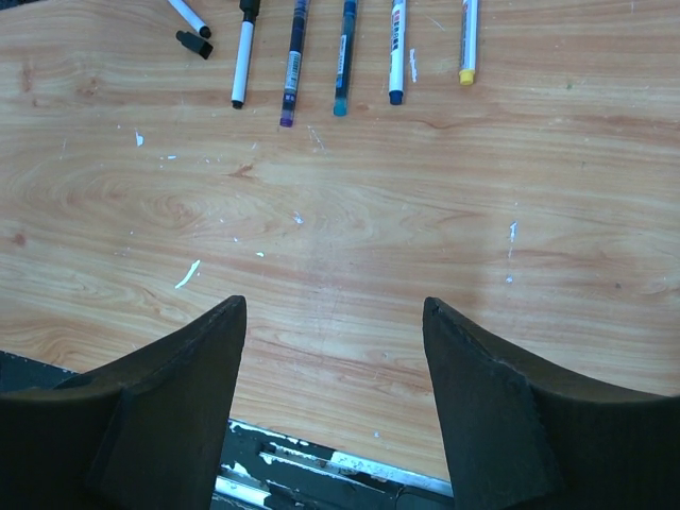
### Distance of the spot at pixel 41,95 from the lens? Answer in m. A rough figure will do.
Close to 0.42 m.

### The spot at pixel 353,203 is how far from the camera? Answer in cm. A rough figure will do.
About 32 cm from the camera.

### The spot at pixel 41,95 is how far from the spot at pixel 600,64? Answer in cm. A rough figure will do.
Close to 50 cm.

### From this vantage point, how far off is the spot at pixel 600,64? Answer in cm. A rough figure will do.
It's roughly 27 cm from the lens.

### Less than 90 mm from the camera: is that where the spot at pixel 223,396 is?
No

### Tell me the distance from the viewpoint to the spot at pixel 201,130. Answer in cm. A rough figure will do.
The camera is 36 cm from the spot at pixel 201,130.

